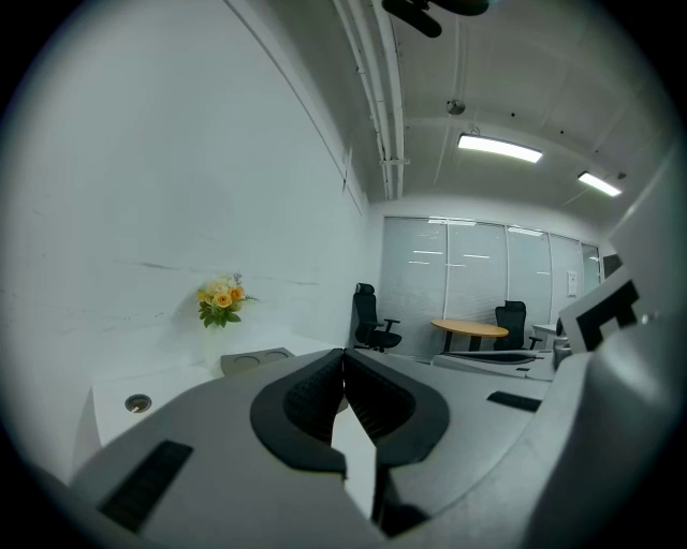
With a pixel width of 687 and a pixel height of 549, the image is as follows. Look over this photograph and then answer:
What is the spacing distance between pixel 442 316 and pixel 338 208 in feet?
7.24

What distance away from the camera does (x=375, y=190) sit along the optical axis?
2.71 meters

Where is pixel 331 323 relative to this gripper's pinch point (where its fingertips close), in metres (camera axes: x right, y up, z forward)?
(-0.120, -0.426, 1.401)

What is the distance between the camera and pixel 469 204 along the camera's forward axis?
7.143 feet

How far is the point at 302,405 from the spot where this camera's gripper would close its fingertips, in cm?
5.5

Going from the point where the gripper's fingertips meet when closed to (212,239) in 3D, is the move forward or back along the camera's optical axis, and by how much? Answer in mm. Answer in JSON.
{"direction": "forward", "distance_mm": 315}

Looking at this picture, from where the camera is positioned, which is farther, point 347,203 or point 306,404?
point 347,203

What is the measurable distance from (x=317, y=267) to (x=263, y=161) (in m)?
0.74

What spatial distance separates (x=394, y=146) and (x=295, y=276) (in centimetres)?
184.3

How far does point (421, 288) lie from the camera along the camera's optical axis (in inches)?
94.90

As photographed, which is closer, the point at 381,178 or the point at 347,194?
the point at 347,194

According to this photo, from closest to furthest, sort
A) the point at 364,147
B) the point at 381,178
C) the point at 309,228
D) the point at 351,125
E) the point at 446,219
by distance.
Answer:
the point at 309,228 < the point at 351,125 < the point at 364,147 < the point at 446,219 < the point at 381,178

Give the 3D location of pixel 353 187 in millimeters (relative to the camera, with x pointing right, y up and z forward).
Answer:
(127, 1020, 1778)

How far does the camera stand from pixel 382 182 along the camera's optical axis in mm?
2664

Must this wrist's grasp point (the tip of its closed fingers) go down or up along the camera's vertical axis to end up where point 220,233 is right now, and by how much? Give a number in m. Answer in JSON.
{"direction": "up", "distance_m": 0.186}

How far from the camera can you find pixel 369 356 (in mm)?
93

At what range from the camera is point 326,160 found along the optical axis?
3.567 ft

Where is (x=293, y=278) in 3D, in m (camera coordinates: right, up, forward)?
(-0.274, -0.027, 0.882)

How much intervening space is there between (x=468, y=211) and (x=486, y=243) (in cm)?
60.2

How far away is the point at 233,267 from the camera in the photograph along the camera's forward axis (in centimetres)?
51.7

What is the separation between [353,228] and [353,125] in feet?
4.26

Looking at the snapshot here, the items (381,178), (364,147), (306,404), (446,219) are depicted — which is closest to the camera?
(306,404)

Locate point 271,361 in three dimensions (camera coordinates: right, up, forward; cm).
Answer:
(-22.8, -28.2, 45.4)

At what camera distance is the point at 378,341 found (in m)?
2.07

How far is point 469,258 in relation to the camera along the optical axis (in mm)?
2166

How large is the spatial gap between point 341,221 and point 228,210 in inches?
45.61

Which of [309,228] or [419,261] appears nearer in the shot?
[309,228]
